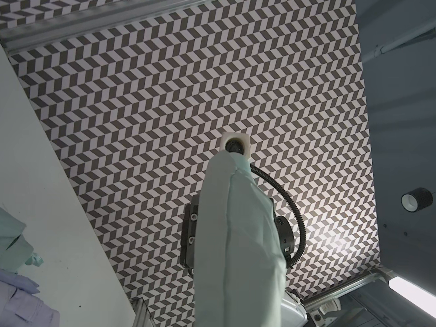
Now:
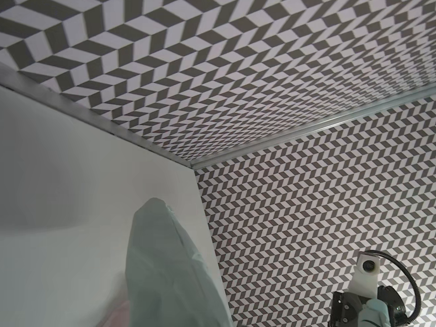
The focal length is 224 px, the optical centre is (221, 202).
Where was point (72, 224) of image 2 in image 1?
out of view
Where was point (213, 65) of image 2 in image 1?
out of view
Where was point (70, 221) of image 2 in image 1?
out of view
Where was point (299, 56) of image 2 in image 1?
out of view
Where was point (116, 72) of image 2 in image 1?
out of view
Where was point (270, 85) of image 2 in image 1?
out of view
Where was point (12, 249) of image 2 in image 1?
out of view
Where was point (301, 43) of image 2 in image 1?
out of view
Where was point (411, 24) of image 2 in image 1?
out of view
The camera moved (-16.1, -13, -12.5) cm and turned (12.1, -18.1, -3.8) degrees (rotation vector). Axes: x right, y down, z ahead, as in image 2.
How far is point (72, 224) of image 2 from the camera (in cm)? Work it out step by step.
Same point in image 1: out of view, so can't triangulate
Depth by eye ≈ 24.9 cm
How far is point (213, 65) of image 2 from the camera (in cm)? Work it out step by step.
Same point in image 1: out of view, so can't triangulate
Depth by eye ≈ 32.8 cm
